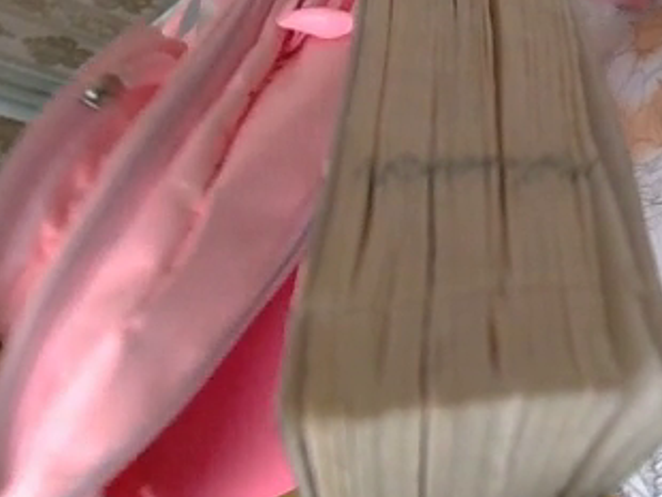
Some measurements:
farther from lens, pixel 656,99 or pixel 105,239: Pixel 656,99
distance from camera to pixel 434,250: 5 cm
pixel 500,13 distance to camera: 6 cm
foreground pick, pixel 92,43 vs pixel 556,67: Pixel 556,67
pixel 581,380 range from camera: 5 cm
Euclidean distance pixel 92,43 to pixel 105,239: 67 cm
